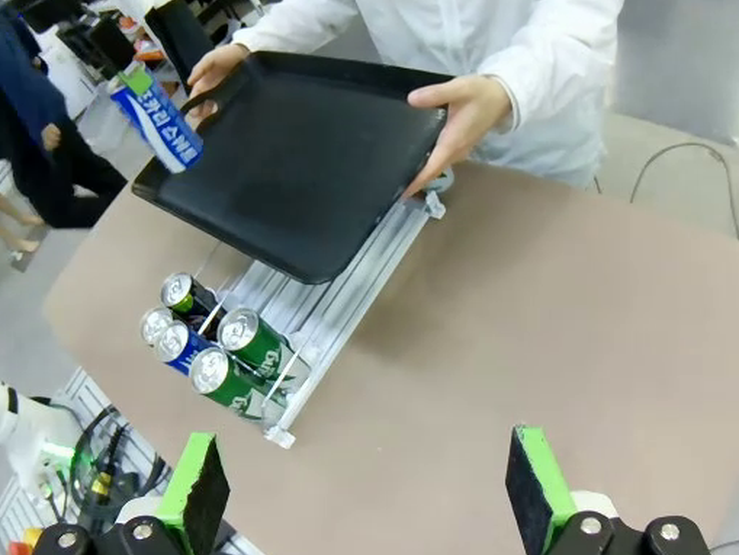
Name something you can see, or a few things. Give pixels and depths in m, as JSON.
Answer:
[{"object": "tray", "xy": [305, 188], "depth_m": 0.591}, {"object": "can", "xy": [160, 125], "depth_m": 0.510}]

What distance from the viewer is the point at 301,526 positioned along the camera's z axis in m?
0.56

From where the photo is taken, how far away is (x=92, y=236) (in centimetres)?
102.3

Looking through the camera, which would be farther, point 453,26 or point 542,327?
point 453,26

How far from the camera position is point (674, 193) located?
1566 mm

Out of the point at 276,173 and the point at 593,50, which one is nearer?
the point at 593,50

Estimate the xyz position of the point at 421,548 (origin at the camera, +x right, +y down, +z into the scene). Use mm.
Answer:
(54, 283, 501)

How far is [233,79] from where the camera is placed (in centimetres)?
74.8

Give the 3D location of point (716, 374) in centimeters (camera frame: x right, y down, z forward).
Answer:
(37.0, 10.4, 47.5)

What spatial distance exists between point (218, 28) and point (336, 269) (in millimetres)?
3229

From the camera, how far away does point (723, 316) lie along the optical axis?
0.50 meters

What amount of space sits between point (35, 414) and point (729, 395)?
3.611ft

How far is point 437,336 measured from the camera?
62.4cm

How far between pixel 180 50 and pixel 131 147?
835 millimetres

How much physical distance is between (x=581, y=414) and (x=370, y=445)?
236 millimetres

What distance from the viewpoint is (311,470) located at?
59.2cm

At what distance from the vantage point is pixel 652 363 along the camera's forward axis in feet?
1.67

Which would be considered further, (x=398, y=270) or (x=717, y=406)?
(x=398, y=270)
